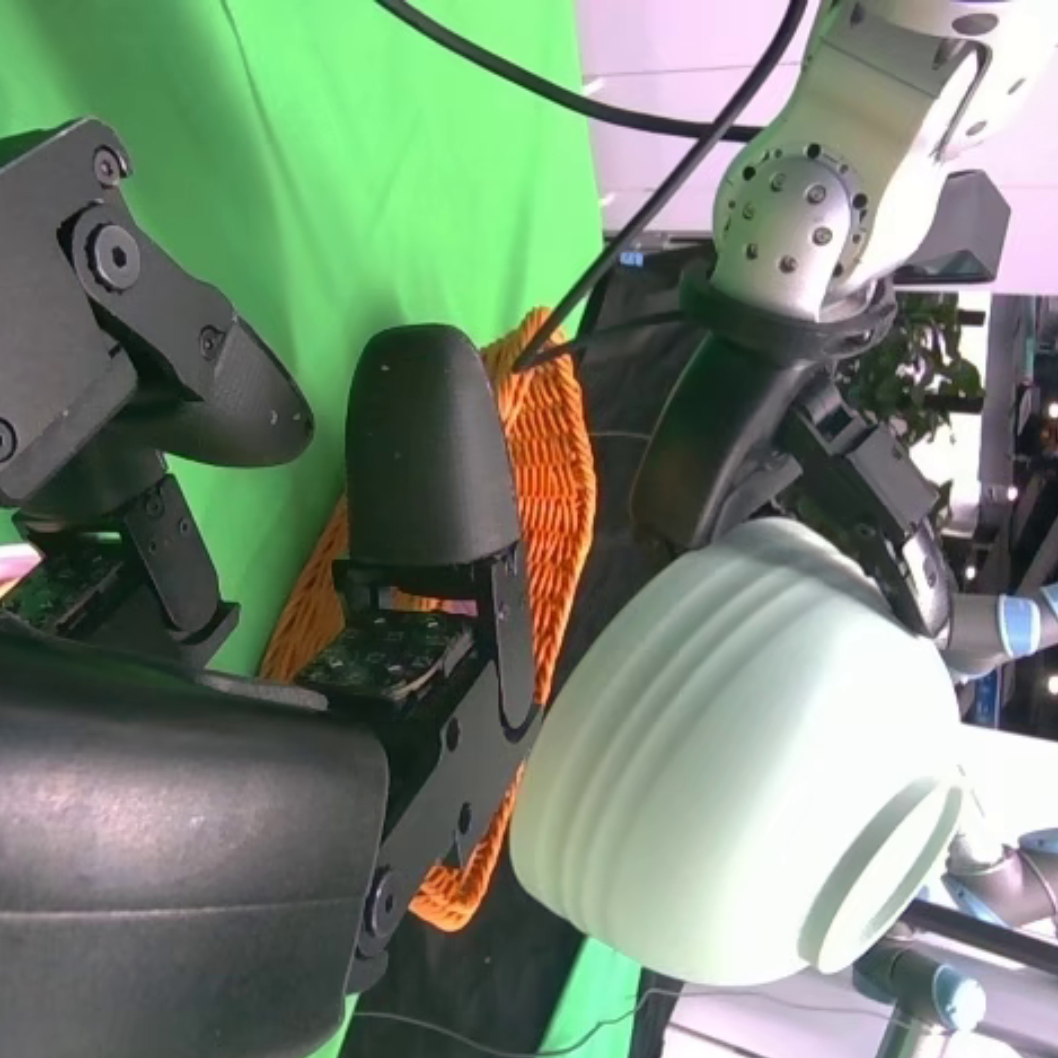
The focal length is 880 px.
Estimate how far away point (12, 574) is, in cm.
26.0
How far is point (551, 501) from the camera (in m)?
0.56
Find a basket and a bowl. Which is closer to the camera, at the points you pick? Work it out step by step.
Basket: pixel (538, 486), depth ≈ 55.7 cm
Bowl: pixel (732, 792), depth ≈ 28.8 cm
Compare the depths: 28.8 < 55.7
Answer: bowl
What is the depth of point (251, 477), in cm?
37.1
